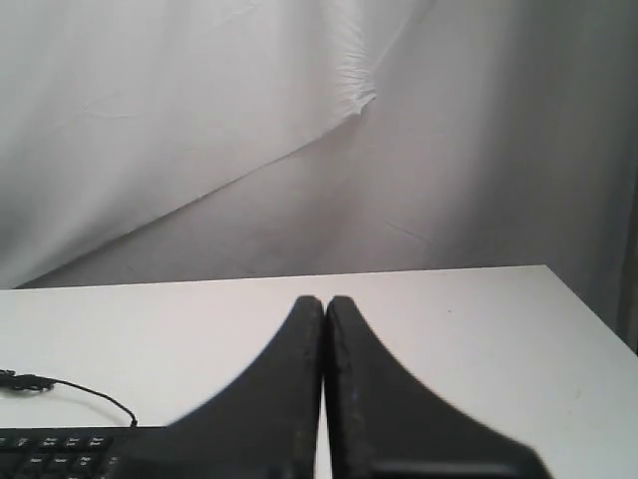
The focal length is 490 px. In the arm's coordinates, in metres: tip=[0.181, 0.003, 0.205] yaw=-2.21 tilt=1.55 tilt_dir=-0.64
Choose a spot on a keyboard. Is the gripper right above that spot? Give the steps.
Keyboard: pixel (78, 453)
Going straight down, the gripper lands: below the picture
Error right in the picture ≈ -0.198 m
Error up in the picture ≈ 0.191 m
Picture right, in the arm's axes = (cos(yaw), sin(yaw)) = (cos(-2.21), sin(-2.21)) = (-0.597, -0.803)
Picture up, in the arm's axes = (-sin(yaw), cos(yaw)) = (0.803, -0.597)
Move = error right × picture right + error up × picture up = -0.198 × (-0.597, -0.803) + 0.191 × (0.803, -0.597) = (0.272, 0.045) m
New position = tip + move = (0.181, 0.003) + (0.272, 0.045) = (0.453, 0.048) m
Length of the move = √(0.272² + 0.045²) = 0.276 m
Lined up (within 0.02 m)? 0.276 ≥ 0.02, so no
